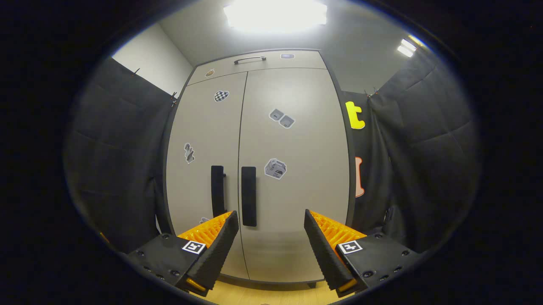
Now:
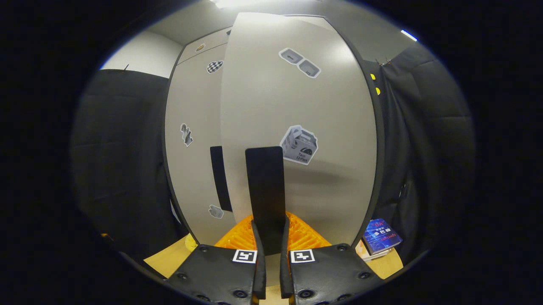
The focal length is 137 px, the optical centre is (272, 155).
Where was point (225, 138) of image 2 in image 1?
[224, 159]
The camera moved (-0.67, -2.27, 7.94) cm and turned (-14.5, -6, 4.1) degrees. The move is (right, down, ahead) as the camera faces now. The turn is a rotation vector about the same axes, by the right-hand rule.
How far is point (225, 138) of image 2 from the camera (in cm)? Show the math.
Match in image 1: (224, 159)
Lens distortion: small
Corrected for the turn = (224, 159) rotated by (14.5, 6, -4.1) degrees = (238, 127)
Shift in x = 238 − 225 = 13 px
Pixels from centre = 238 − 272 = -34 px
Depth = (focal length × move right − pixels from centre × move ahead) / shift = (137 × (-0.67) − (-34) × 7.94) / 13 = (-91.79 − (-269.96)) / 13 = 178.17 / 13 = 13.7 cm
